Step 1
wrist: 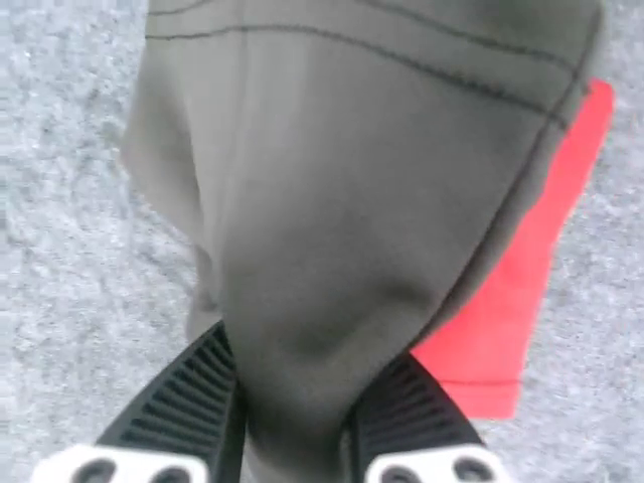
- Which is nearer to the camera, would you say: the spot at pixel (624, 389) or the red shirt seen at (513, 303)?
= red shirt seen at (513, 303)
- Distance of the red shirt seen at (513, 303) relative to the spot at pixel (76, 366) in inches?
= 8.7
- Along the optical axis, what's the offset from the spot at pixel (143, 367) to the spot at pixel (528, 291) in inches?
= -1.3
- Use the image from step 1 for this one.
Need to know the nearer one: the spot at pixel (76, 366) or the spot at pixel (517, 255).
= spot at pixel (517, 255)
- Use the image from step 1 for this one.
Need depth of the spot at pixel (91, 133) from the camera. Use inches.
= 8.2
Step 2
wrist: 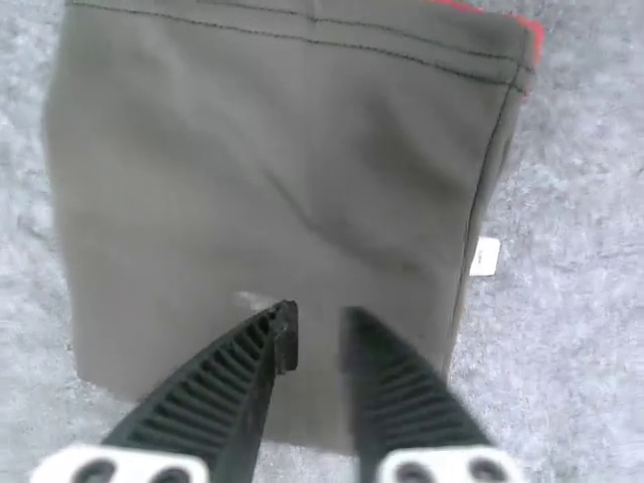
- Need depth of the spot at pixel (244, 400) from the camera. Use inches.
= 3.7
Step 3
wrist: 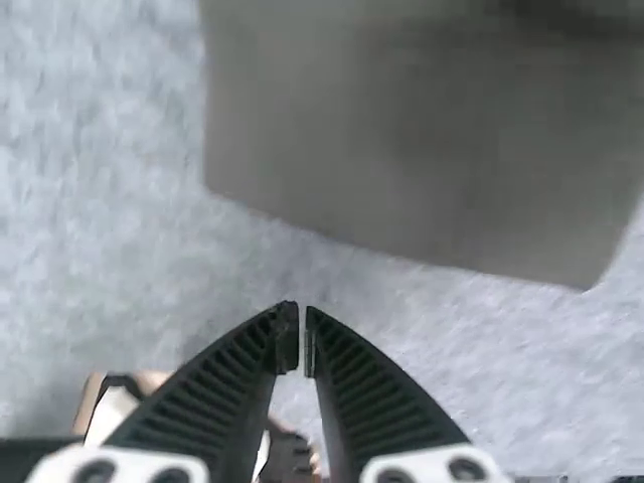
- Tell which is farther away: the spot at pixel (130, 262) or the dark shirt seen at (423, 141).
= spot at pixel (130, 262)
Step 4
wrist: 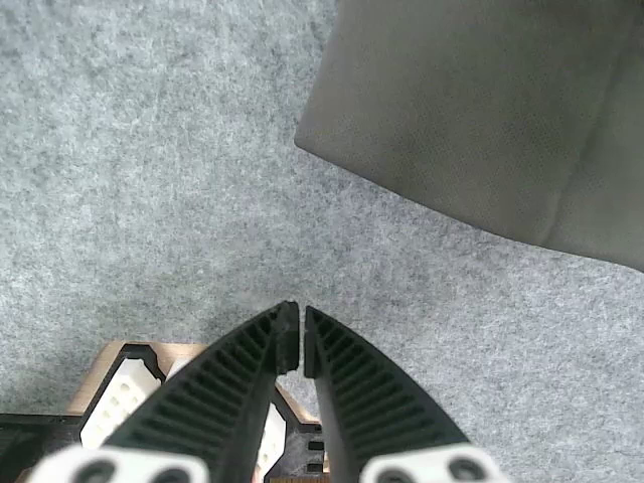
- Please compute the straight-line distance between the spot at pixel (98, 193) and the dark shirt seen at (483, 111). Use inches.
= 7.1
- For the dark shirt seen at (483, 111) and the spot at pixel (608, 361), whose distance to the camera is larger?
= spot at pixel (608, 361)
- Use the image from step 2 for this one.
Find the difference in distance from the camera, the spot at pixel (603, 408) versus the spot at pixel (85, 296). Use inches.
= 2.1
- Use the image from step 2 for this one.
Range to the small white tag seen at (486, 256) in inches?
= 8.4
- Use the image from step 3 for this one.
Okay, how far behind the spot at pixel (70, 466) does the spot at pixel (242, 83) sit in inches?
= 4.6
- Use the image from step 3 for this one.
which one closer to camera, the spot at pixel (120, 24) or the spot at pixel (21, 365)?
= spot at pixel (120, 24)
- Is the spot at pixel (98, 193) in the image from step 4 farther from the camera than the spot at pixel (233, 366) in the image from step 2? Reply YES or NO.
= YES
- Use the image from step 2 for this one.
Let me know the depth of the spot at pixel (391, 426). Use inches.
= 3.4
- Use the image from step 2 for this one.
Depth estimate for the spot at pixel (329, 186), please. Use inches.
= 6.8
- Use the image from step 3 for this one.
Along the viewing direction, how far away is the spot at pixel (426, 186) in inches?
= 8.0
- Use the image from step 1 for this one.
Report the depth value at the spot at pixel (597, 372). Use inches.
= 10.1
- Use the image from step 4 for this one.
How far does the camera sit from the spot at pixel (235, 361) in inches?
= 4.1
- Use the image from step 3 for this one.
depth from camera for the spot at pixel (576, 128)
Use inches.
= 7.4
